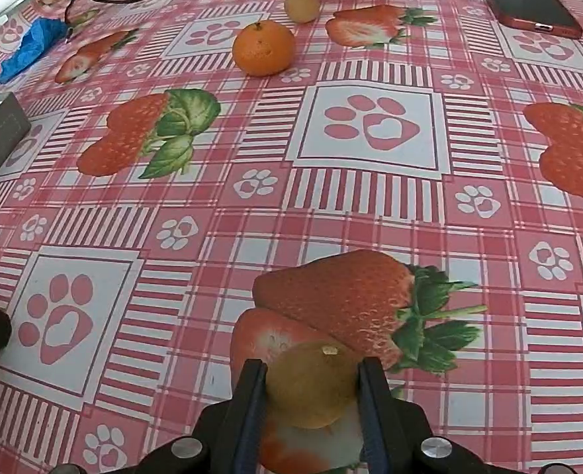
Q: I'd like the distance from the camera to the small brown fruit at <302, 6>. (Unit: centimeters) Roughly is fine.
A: approx. 27 centimetres
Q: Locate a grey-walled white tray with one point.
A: can't see any grey-walled white tray
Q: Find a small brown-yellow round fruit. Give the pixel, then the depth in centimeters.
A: <312, 384>, 10 centimetres
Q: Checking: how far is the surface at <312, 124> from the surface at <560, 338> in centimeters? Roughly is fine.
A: approx. 15 centimetres
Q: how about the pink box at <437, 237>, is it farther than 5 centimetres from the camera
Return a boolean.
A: not in frame
